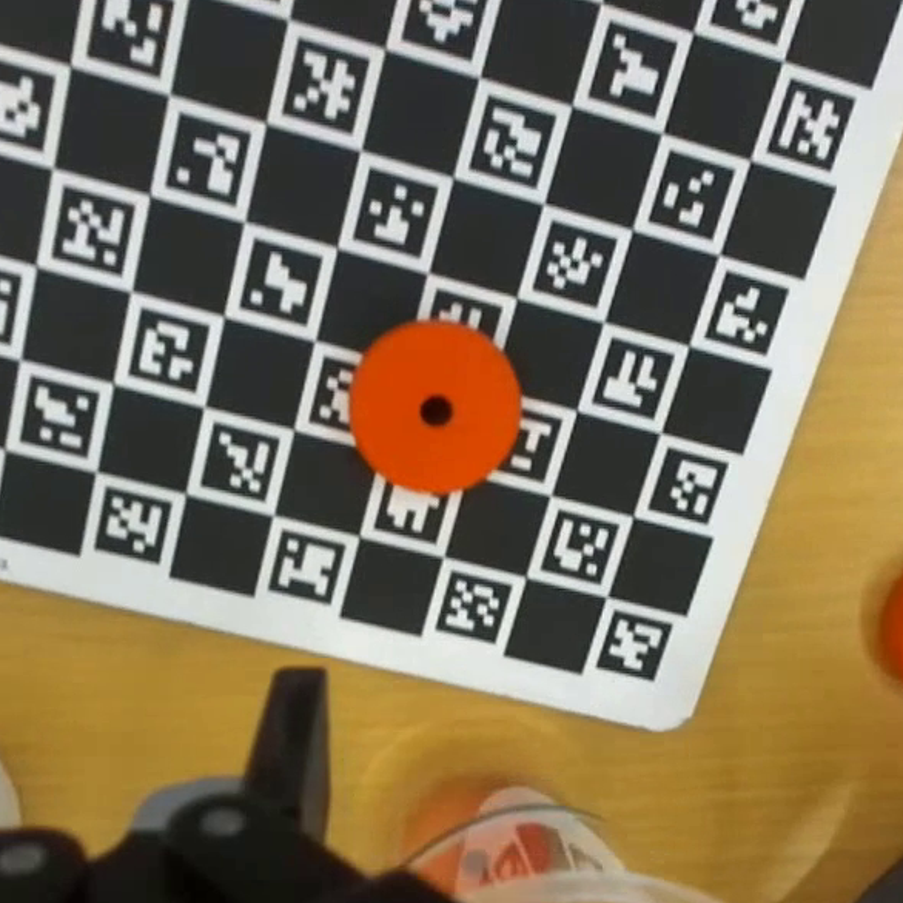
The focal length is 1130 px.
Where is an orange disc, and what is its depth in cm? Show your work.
Pixel: (435, 395)
Endpoints: (435, 322), (435, 493)
Apparent size = 493 - 322 = 171 px
Physical size ~ 3.6 cm
Depth = focal length * physical size / apparent size = 1130 * 3.6 / 171 = 23.8 cm
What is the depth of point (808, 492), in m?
0.273
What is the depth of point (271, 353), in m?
0.245
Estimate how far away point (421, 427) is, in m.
0.242
